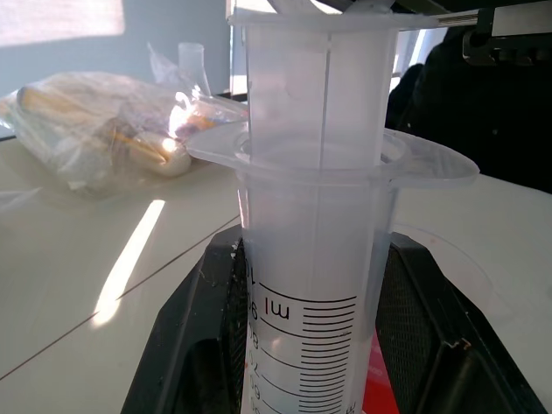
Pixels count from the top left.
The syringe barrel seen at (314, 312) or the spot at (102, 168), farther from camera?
spot at (102, 168)
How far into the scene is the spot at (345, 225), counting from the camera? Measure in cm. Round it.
7
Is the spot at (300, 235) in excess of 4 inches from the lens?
No.
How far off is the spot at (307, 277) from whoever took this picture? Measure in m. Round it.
0.07
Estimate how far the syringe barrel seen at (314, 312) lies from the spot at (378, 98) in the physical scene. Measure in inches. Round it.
2
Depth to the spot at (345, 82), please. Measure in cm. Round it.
7
